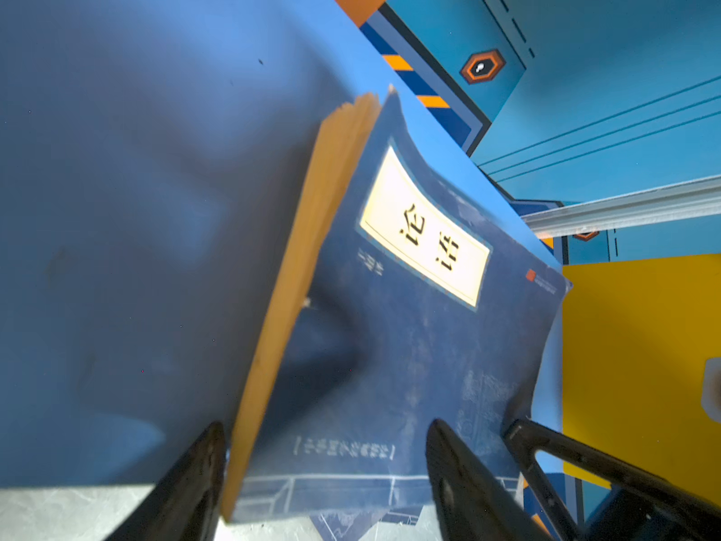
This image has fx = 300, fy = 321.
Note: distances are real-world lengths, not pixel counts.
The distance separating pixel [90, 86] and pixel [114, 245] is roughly 4 cm.
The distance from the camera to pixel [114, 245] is 8 cm.
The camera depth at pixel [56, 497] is 16 cm.
